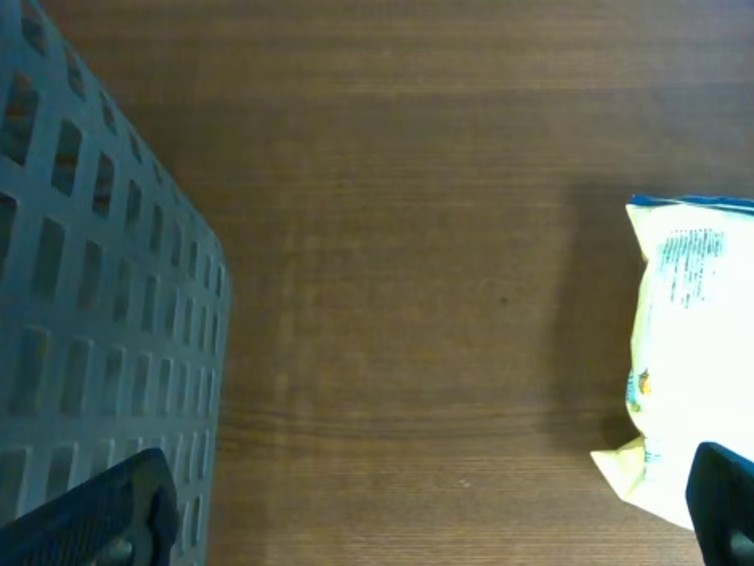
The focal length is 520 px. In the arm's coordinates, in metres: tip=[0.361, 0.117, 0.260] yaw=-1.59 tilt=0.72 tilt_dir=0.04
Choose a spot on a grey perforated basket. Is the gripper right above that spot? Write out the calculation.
Grey perforated basket: pixel (76, 291)
Where the gripper would land: (451, 443)
Gap right in the image: about -0.130 m
Gap up in the image: about 0.054 m
Image right, in the arm's axes = (cos(yaw), sin(yaw)) = (cos(-1.59), sin(-1.59)) = (-0.019, -1.000)
Image up, in the arm's axes = (-sin(yaw), cos(yaw)) = (1.000, -0.019)
Move = gap right * image right + gap up * image up = -0.130 * (-0.019, -1.000) + 0.054 * (1.000, -0.019) = (0.056, 0.129) m
Goal = tip + move = (0.361, 0.117) + (0.056, 0.129) = (0.417, 0.246) m
Distance to move = sqrt(0.056^2 + 0.129^2) = 0.141 m
Lined up (within 0.02 m)? 0.141 >= 0.02, so no
